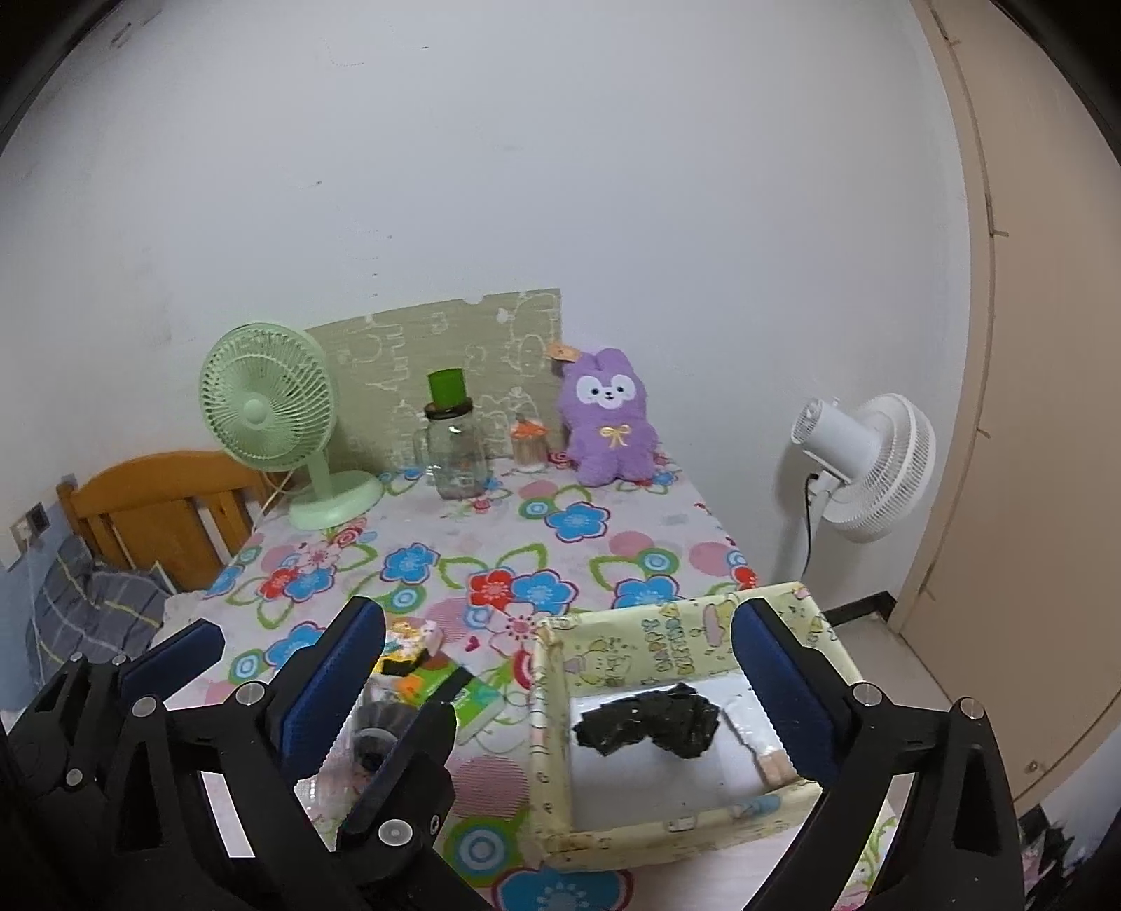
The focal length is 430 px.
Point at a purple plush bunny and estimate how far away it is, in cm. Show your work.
Location: (613, 441)
Edges: (568, 426), (645, 410)
Size in the image = sqrt((645 - 568)^2 + (426 - 410)^2) = 79 px
True size ≈ 12.0 cm
Depth = focal length * true size / size in the image = 430 * 12.0 / 79 = 65.3 cm
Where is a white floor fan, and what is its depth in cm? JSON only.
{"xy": [874, 453], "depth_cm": 60.5}
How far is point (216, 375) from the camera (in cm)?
42.5
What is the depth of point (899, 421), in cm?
56.8
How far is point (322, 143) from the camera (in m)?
0.47
